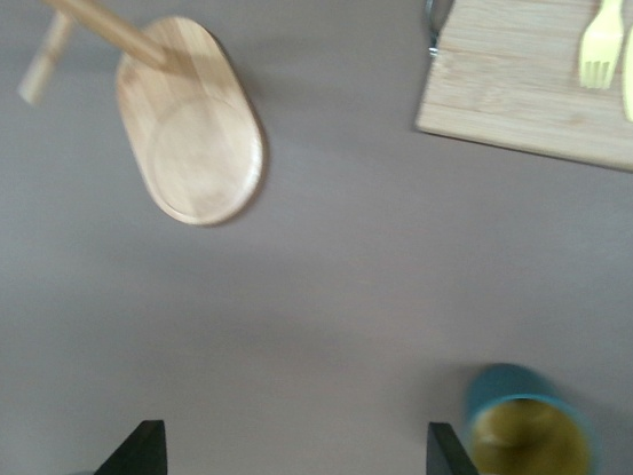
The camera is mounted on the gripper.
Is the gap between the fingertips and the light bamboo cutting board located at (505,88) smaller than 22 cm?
No.

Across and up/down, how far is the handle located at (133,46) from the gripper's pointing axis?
17.1 cm left / 26.1 cm up.

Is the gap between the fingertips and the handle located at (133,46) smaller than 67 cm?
Yes.

